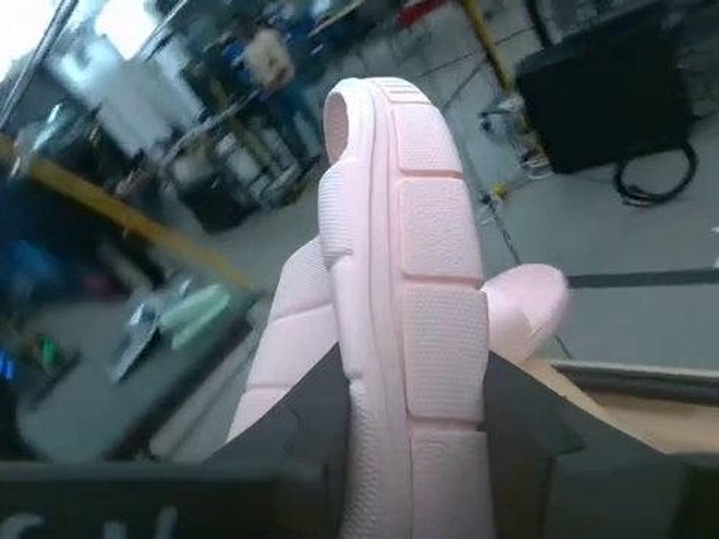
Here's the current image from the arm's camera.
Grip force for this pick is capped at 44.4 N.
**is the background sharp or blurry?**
Blurry, especially on the left

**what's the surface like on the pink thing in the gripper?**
It has raised, roughly rectangular pads with a fine bumpy texture, separated by grooves.

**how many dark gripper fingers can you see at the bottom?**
Two

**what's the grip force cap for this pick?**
The grip force cap is 44.4 N.

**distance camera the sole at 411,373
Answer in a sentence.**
That's 83 millimetres.

